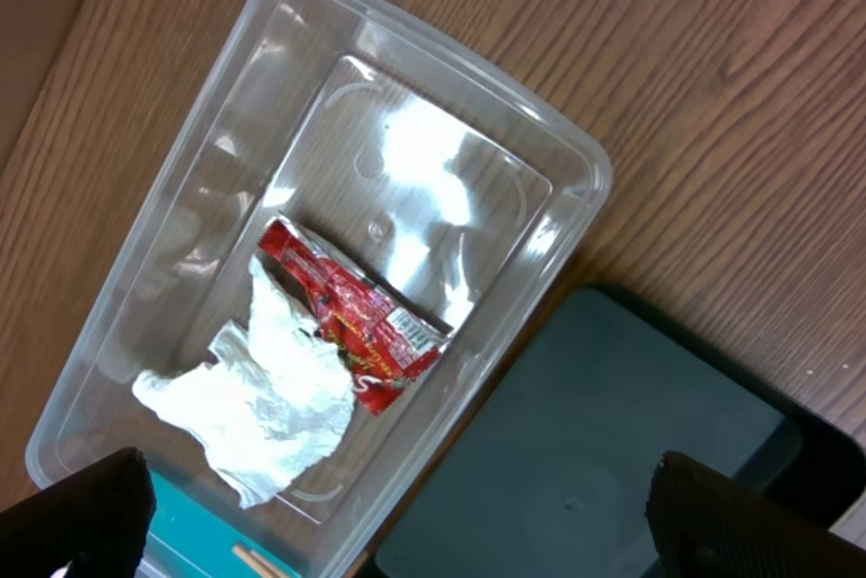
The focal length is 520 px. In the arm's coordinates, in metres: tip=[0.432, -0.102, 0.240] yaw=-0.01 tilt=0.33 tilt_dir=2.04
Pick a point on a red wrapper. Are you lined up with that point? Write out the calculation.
Red wrapper: at (390, 344)
Where the gripper would land: (458, 290)
Error right in the picture ≈ -0.038 m
Error up in the picture ≈ -0.030 m
Picture right, in the arm's axes = (cos(yaw), sin(yaw)) = (cos(-0.01), sin(-0.01)) = (1.000, -0.010)
Picture up, in the arm's axes = (-sin(yaw), cos(yaw)) = (0.010, 1.000)
Move = error right × picture right + error up × picture up = -0.038 × (1.000, -0.010) + (-0.030) × (0.010, 1.000) = (-0.038, -0.030) m
New position = tip + move = (0.432, -0.102) + (-0.038, -0.030) = (0.394, -0.132) m
Distance to move = √((-0.038)² + (-0.030)²) = 0.048 m
Lined up (within 0.02 m)? 0.048 ≥ 0.02, so no
